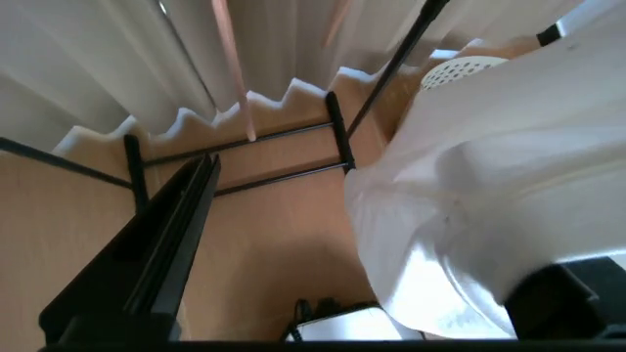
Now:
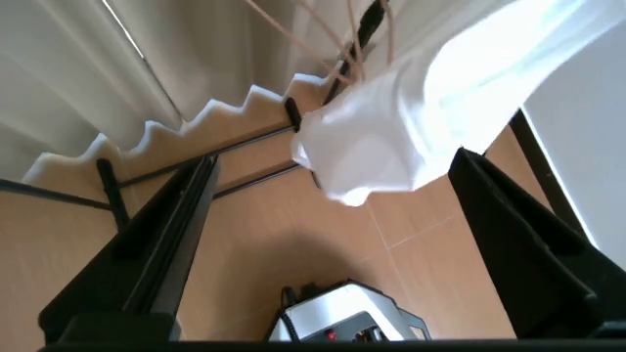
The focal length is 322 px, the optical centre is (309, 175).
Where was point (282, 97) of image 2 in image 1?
[323, 91]
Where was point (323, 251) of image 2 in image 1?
[348, 264]
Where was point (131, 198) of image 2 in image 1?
[153, 178]
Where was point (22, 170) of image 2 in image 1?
[54, 141]
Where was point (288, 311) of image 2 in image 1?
[300, 327]
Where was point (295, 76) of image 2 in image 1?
[340, 70]
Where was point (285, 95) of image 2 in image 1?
[327, 89]
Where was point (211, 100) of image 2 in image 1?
[249, 92]
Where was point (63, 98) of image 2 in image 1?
[89, 65]
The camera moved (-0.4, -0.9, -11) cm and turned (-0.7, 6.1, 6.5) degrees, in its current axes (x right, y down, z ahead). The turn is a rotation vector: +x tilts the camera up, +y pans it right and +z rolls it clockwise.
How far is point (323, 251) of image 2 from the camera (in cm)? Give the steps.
Same point in image 1: (348, 264)
Lens distortion: small
Without the rotation = (348, 264) rotated by (0.7, -6.1, -6.5) degrees = (323, 256)
Disparity in y = 256 - 251 = 5 px, too small to triangulate
Estimated depth ≈ 127.6 cm
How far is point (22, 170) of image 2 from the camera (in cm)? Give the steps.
Same point in image 1: (54, 141)
Lens distortion: small
Without the rotation = (54, 141) rotated by (0.7, -6.1, -6.5) degrees = (-10, 168)
Disparity in x = -10 - 22 = -32 px
Pixels from centre = -10 - 309 = -319 px
Depth = (focal length × move right - pixels from centre × move ahead) / disparity = (322 × (-0.4) - (-319) × (-11)) / (-32) = (-128.8 - 3509) / (-32) = -3637.8 / (-32) = 113.7 cm
